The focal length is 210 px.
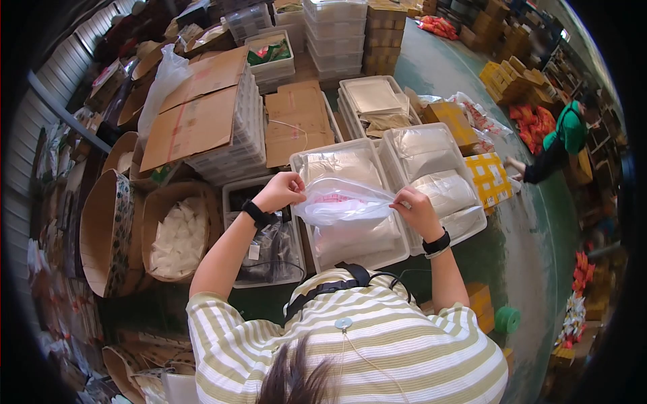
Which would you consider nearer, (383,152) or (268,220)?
(268,220)

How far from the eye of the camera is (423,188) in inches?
32.17

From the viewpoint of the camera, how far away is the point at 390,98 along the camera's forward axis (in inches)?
46.72

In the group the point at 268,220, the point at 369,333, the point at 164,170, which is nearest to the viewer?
the point at 369,333

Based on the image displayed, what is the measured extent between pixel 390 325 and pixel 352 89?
1366 millimetres

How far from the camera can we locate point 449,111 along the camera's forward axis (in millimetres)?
1056

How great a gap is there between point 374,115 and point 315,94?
0.472 metres

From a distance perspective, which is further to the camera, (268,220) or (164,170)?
(164,170)

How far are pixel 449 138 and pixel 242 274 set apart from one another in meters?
1.236

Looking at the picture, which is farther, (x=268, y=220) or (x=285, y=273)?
(x=285, y=273)

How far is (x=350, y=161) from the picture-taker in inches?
34.83

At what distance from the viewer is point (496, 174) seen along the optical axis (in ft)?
2.899

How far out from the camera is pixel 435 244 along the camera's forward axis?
0.354 meters

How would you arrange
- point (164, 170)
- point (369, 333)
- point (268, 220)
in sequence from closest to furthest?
point (369, 333) → point (268, 220) → point (164, 170)

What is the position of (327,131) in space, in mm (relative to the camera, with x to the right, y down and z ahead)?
(54, -422, 1227)

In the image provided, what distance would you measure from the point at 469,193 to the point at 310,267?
92.0 cm

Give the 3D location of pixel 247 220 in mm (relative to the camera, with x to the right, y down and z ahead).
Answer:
(-126, 37, 351)

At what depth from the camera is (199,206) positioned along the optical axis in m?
1.190

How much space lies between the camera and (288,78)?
153.4 cm

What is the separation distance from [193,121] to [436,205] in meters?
1.080

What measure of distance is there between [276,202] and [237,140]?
612mm

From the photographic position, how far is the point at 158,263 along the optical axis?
936 mm

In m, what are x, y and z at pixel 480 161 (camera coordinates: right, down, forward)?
(0.935, -0.223, 0.914)
